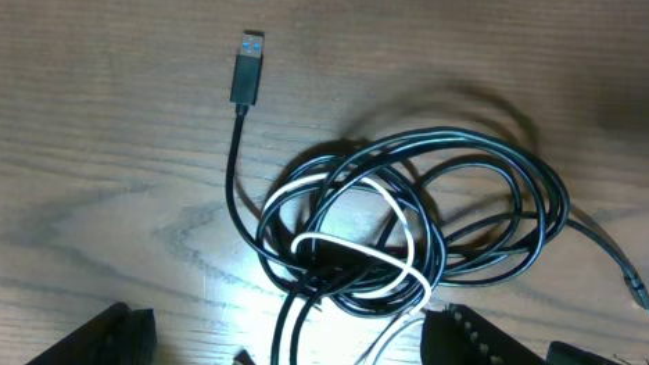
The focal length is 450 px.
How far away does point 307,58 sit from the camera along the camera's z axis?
260 millimetres

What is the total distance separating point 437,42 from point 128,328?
0.227m

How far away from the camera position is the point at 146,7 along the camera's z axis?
9.78 inches

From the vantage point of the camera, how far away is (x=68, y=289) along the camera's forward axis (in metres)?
0.288

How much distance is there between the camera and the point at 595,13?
26.0 cm

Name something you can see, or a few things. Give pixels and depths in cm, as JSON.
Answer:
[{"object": "plug", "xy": [247, 65], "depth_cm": 25.3}]

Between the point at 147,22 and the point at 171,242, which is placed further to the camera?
the point at 171,242

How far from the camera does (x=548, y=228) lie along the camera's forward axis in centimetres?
26.6

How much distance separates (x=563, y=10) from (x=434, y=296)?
0.186m

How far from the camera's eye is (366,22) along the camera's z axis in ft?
0.840

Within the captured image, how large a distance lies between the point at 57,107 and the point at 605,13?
0.323 m

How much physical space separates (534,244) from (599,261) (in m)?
0.061

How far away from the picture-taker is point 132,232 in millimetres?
281

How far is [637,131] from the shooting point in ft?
0.910

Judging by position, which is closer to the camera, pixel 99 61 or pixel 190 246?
pixel 99 61

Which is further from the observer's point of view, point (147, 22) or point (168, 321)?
point (168, 321)

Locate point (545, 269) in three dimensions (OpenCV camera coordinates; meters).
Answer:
(0.139, 0.055, 0.297)

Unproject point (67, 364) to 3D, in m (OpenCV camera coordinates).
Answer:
(-0.040, 0.028, 0.067)
